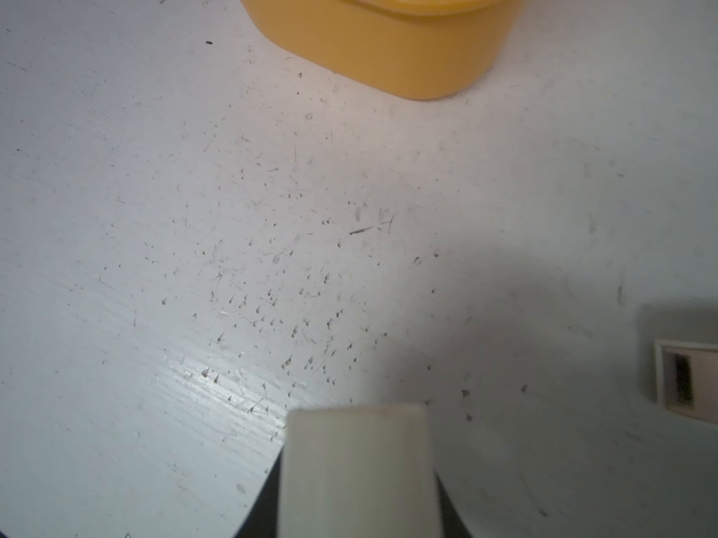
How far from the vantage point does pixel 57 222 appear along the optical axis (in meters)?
0.17

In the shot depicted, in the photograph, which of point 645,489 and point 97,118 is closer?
point 645,489

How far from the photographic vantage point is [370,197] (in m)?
0.15

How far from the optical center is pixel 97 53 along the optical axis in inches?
7.23

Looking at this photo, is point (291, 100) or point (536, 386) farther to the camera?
point (291, 100)

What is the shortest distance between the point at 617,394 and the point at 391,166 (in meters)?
0.14

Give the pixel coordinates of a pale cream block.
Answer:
(356,461)

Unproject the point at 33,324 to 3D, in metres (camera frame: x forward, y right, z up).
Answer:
(0.164, -0.181, -0.029)

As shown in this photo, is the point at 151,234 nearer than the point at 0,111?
Yes

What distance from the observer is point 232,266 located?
157 millimetres

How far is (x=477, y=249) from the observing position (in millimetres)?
146

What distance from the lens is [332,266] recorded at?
0.15 m

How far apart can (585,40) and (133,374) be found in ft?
0.93

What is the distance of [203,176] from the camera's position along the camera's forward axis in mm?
165

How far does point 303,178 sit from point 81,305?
5.44 inches

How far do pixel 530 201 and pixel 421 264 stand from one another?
0.195 feet

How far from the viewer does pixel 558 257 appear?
0.14m

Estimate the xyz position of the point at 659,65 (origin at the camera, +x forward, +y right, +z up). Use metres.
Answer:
(0.150, 0.147, 0.094)
